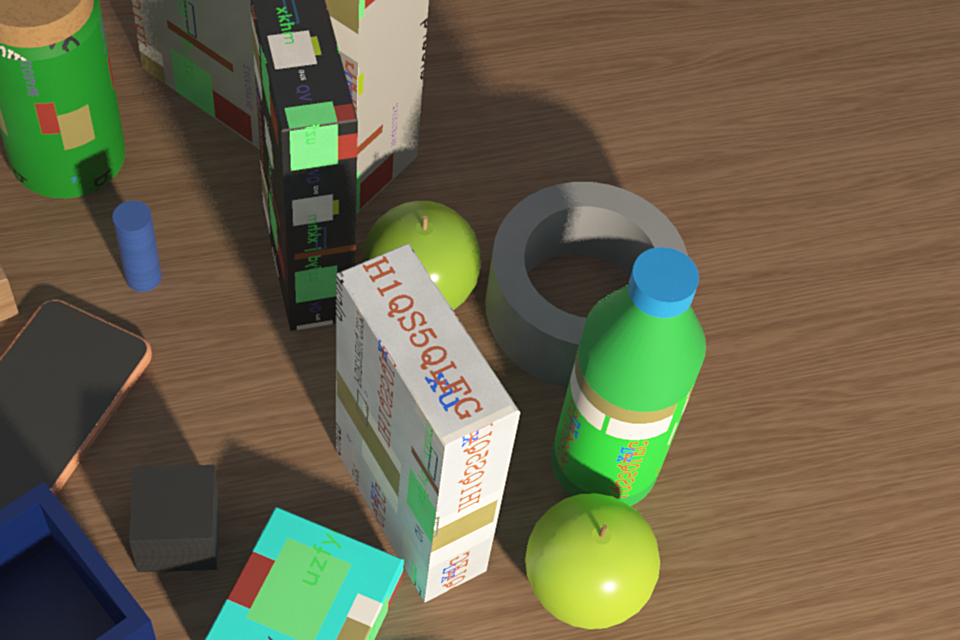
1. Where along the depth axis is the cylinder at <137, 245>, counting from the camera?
84.9 cm
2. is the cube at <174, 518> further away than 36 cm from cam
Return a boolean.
true
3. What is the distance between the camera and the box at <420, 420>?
67.1 cm
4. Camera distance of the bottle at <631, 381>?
72.7 cm
